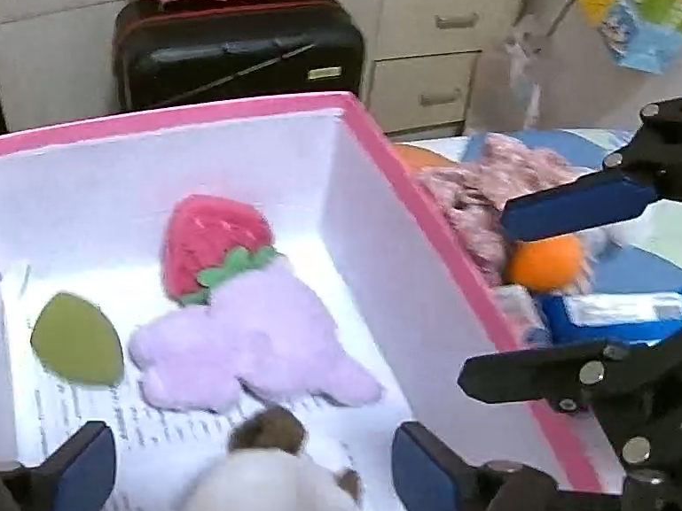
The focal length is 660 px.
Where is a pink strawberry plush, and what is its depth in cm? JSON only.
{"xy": [207, 243], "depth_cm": 35.0}
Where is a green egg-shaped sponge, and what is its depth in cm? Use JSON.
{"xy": [75, 341], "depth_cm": 32.5}
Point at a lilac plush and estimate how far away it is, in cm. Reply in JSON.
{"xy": [239, 348], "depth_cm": 31.9}
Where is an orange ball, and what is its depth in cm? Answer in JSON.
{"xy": [546, 264], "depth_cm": 37.6}
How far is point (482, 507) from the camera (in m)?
0.11
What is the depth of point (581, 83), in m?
1.12
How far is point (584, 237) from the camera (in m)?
0.42
